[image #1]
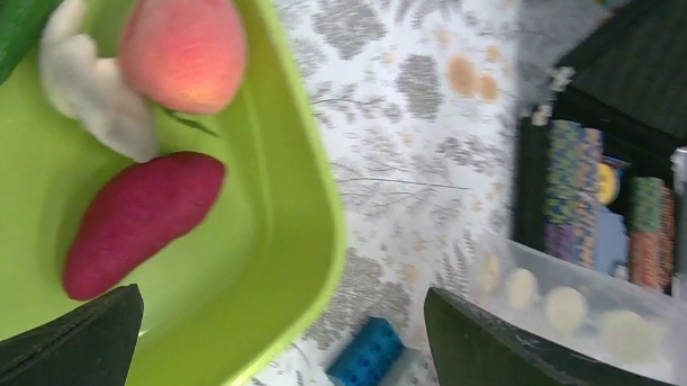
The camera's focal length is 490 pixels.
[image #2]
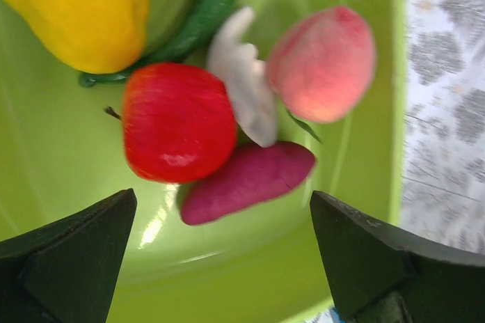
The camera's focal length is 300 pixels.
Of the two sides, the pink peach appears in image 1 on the left.
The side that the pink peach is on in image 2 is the right.
